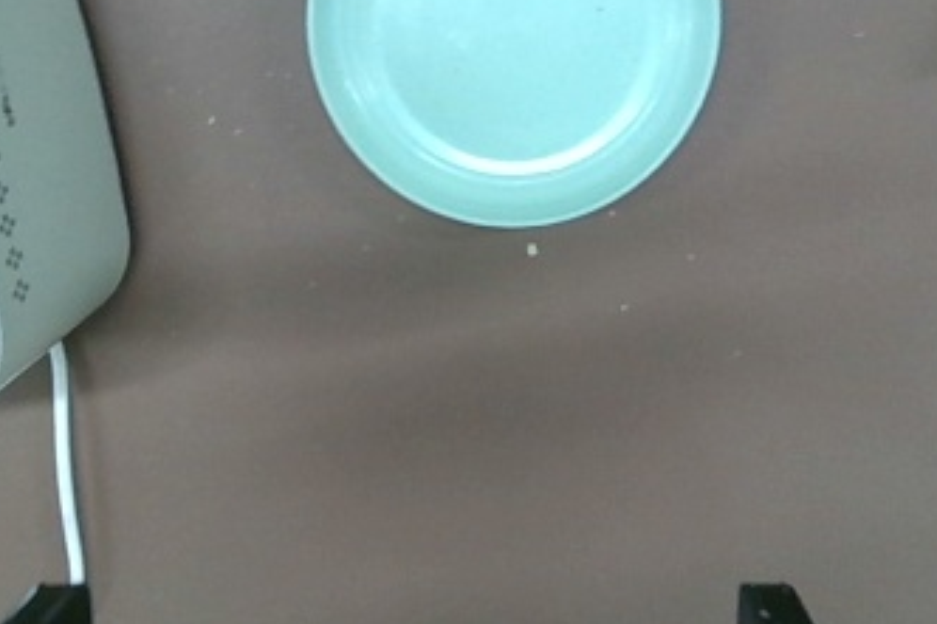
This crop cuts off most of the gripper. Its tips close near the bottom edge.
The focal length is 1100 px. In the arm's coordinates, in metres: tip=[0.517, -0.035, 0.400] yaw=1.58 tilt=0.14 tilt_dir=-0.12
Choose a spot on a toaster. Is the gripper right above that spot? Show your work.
Toaster: at (4, 128)
Where the gripper would land: (482, 140)
Offset right in the image ≈ -0.185 m
Offset up in the image ≈ 0.030 m
Image right, in the arm's axes = (cos(yaw), sin(yaw)) = (cos(1.58), sin(1.58)) = (-0.009, 1.000)
Image up, in the arm's axes = (-sin(yaw), cos(yaw)) = (-1.000, -0.009)
Move = offset right × image right + offset up × image up = -0.185 × (-0.009, 1.000) + 0.030 × (-1.000, -0.009) = (-0.028, -0.185) m
Goal = tip + move = (0.517, -0.035) + (-0.028, -0.185) = (0.489, -0.220) m
Distance to move = √((-0.028)² + (-0.185)²) = 0.187 m
Lined up (within 0.02 m)? 0.187 ≥ 0.02, so no
